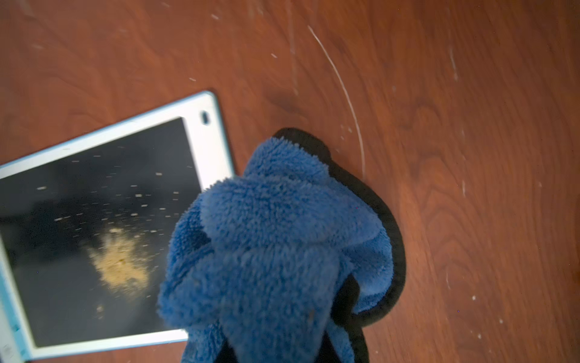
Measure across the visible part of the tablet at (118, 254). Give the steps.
Real size: about 18.8 cm
Endpoints: (103, 128), (130, 346)
Size in pixels = sqrt((130 - 103)^2 + (346 - 128)^2) = 220 px
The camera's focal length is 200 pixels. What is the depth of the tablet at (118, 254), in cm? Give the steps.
Distance = focal length * real size / size in pixels = 200 * 18.8 / 220 = 17.1 cm
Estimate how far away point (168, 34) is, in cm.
15.9
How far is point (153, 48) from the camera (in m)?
0.162
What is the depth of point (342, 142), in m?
0.150
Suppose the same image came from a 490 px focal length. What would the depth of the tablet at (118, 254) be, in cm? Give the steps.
Distance = focal length * real size / size in pixels = 490 * 18.8 / 220 = 41.9 cm
